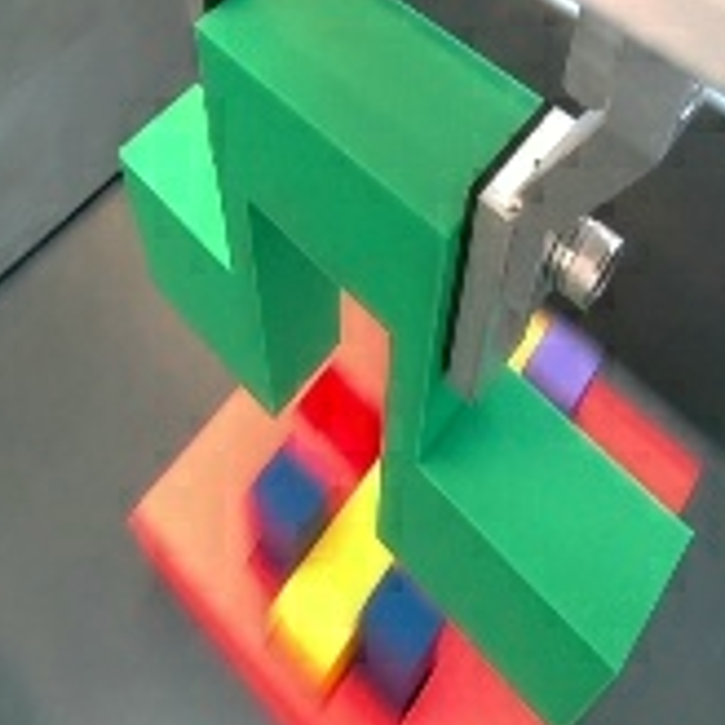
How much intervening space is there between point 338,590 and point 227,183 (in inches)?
8.34

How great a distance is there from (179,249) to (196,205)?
15 mm

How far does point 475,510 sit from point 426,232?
5.6cm

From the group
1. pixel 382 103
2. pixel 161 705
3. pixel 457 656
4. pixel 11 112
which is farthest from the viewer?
pixel 11 112

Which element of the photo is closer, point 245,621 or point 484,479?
point 484,479

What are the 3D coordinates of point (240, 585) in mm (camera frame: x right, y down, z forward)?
(-65, 89, 363)

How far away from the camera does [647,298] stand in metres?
0.455

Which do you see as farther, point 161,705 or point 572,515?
point 161,705

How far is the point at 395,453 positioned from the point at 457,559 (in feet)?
0.077

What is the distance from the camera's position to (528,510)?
15.2 centimetres

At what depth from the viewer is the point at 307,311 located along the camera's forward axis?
0.199 metres

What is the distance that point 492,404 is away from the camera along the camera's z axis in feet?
0.537

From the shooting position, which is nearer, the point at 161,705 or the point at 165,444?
the point at 161,705

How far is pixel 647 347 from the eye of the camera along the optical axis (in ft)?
1.548

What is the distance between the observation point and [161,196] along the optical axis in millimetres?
193

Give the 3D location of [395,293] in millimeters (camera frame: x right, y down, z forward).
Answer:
(6, -10, 130)

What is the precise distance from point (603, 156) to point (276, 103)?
6.0 centimetres

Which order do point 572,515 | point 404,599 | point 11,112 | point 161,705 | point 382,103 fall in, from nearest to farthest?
point 382,103
point 572,515
point 404,599
point 161,705
point 11,112

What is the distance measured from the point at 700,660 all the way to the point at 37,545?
40.6 centimetres

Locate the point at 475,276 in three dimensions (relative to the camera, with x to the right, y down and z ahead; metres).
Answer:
(0.019, -0.011, 0.119)

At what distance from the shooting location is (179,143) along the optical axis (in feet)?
0.654

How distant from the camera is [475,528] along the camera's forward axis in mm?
150

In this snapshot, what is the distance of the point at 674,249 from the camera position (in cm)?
42.7
